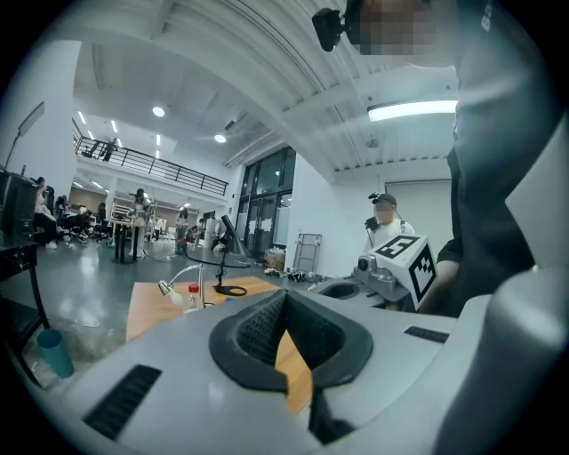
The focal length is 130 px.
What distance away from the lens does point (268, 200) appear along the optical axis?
15.343ft

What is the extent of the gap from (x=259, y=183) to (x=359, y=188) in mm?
3694

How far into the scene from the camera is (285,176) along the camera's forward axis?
167.38 inches

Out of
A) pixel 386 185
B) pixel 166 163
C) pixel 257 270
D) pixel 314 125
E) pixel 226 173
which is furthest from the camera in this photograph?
pixel 226 173

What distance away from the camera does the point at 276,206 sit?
4326 mm

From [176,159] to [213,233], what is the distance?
11.089ft

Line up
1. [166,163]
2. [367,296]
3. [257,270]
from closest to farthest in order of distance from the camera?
[367,296] < [257,270] < [166,163]

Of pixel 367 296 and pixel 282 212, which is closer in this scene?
pixel 367 296

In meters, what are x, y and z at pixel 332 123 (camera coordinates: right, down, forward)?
(0.702, -1.502, 1.616)

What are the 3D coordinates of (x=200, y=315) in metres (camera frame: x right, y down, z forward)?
(-0.049, 0.052, 0.062)

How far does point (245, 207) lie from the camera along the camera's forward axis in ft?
17.74

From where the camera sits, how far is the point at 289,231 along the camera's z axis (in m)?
3.60

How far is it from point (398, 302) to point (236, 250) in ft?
2.82

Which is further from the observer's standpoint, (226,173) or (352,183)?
(226,173)

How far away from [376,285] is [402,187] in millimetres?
3243

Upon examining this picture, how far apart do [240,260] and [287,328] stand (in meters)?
4.24

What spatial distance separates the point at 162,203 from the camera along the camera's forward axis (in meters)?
4.17

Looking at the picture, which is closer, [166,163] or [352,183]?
[352,183]

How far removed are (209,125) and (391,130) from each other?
514.8cm

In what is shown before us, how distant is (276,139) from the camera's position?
13.073 feet

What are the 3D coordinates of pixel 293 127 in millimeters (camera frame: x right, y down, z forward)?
(132, -1463, 1712)

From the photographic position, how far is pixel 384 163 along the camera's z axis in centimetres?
230.7

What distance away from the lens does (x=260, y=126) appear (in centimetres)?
371.0
